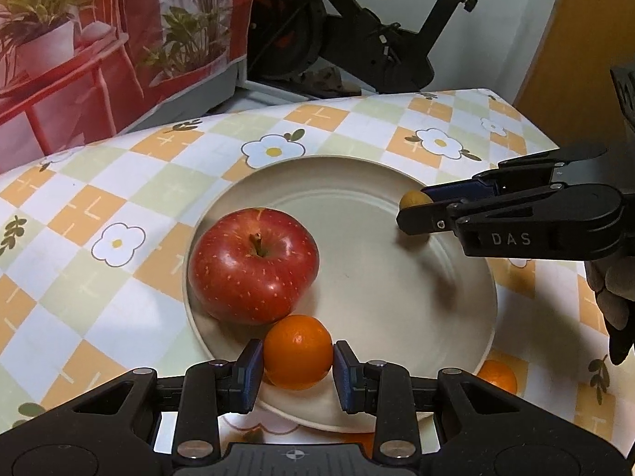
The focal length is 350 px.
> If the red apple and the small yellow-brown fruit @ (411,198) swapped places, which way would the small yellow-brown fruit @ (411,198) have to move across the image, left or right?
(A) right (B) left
(B)
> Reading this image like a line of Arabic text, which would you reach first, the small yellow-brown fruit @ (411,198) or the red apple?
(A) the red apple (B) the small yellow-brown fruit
(B)
